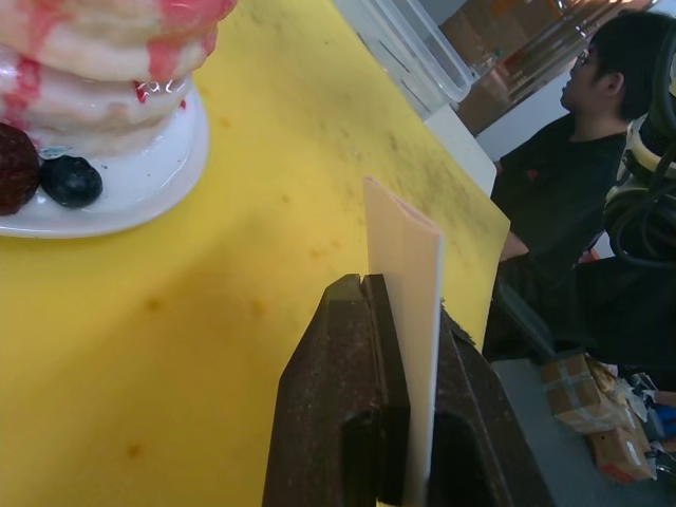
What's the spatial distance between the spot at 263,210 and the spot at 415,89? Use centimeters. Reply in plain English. From the spot at 263,210 to the spot at 415,89 it is 28.7 centimeters.
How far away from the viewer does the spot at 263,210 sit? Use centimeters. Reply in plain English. The spot at 263,210 lies at roughly 15.5 centimeters from the camera.
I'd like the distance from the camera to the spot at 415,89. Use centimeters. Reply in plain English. Looking through the camera, the spot at 415,89 is about 38.6 centimeters away.
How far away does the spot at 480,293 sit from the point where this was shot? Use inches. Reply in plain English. Seen from the camera, the spot at 480,293 lies at a depth of 10.6 inches.
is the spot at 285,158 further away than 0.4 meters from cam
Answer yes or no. no
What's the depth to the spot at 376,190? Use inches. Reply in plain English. From the viewpoint of this photo, the spot at 376,190 is 3.7 inches away.
